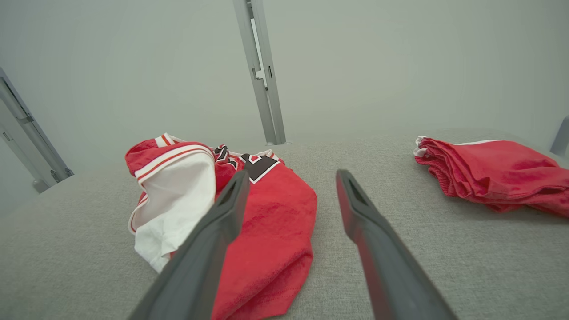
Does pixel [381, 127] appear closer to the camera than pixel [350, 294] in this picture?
no
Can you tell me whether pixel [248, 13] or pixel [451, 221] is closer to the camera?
pixel [451, 221]
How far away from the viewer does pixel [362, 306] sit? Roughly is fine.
~18 cm
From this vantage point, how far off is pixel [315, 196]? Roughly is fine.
~25 cm
